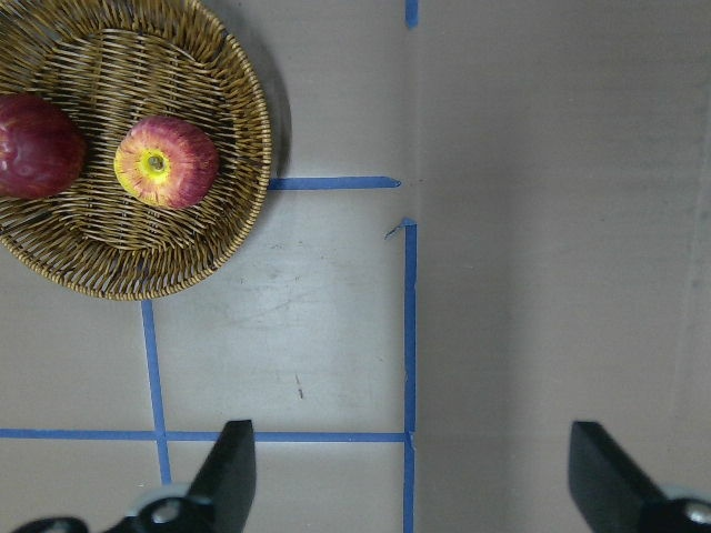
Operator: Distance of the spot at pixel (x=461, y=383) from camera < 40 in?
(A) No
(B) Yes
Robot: (B) Yes
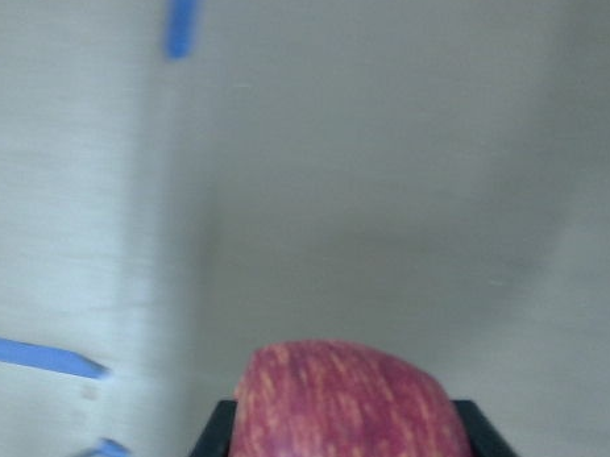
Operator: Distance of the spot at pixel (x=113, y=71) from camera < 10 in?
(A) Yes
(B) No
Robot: (A) Yes
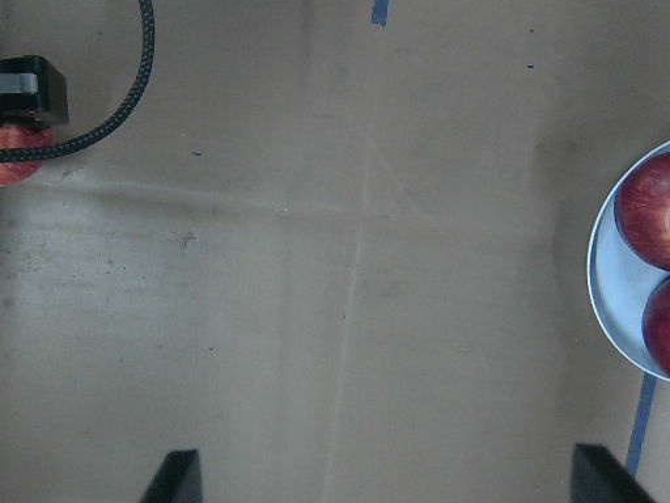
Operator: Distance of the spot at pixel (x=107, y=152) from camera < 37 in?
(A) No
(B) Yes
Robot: (B) Yes
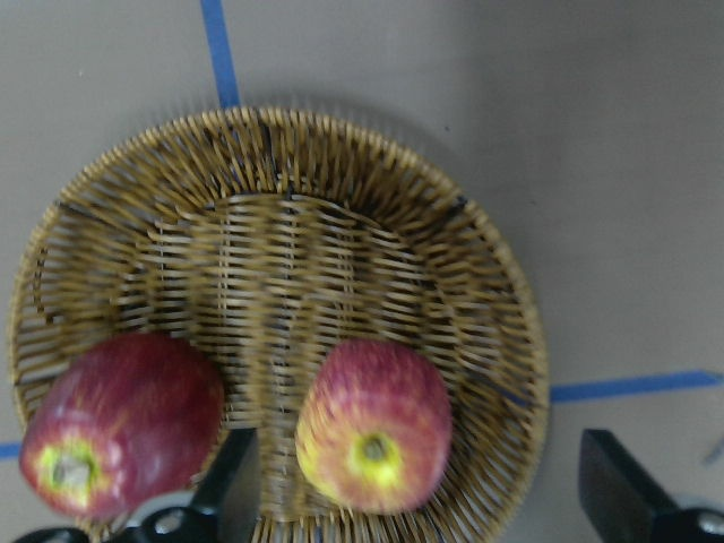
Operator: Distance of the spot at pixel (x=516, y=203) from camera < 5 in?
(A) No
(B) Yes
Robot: (A) No
